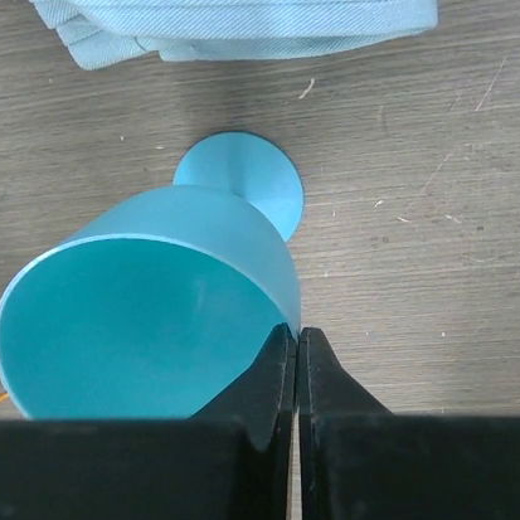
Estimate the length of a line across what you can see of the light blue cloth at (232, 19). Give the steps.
True span ≈ 18.1 cm
Endpoints: (43, 19), (436, 19)
Span in pixels = 436 - 43 = 393 px
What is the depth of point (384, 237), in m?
0.289
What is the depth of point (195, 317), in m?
0.195
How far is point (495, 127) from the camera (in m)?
0.258
